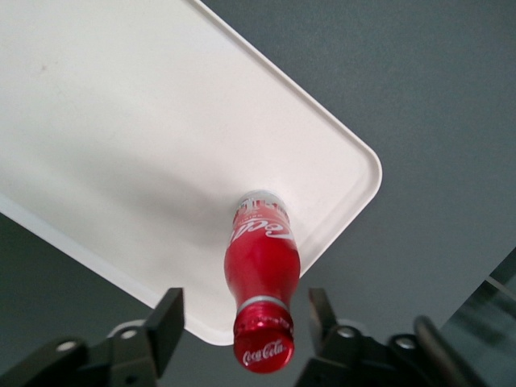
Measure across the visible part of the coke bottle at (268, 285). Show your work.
True size ~ 4.2 cm
Opposite edges: (227, 285), (297, 285)
Size in pixels = 297 - 227 = 70 px
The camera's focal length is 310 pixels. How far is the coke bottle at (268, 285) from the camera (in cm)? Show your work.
Distance = focal length * true size / size in pixels = 310 * 4.2 / 70 = 18.6 cm
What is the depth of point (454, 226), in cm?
31.8
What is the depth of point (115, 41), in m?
0.26
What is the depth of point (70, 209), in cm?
29.3
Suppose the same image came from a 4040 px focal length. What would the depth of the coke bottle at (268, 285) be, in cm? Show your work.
Distance = focal length * true size / size in pixels = 4040 * 4.2 / 70 = 242.4 cm
